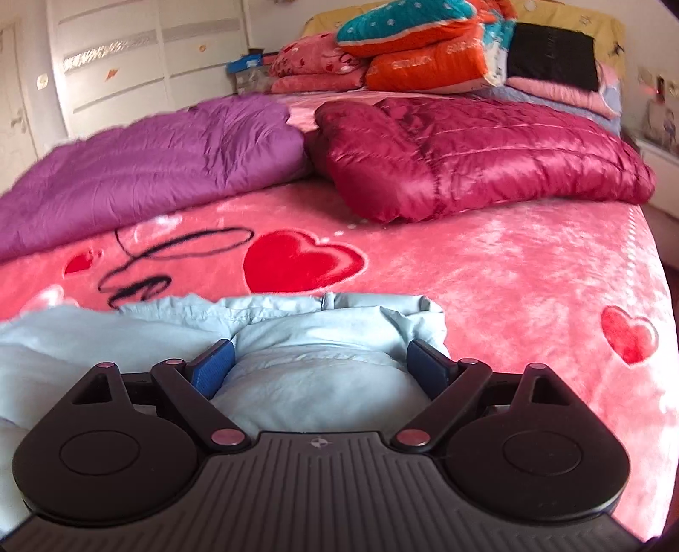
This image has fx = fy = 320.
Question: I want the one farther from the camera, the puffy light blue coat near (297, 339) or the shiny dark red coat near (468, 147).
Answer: Of the puffy light blue coat near (297, 339) and the shiny dark red coat near (468, 147), the camera is farther from the shiny dark red coat.

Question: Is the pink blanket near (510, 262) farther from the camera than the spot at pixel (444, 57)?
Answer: Nope.

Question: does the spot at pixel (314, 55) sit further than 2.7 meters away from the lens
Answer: Nope.

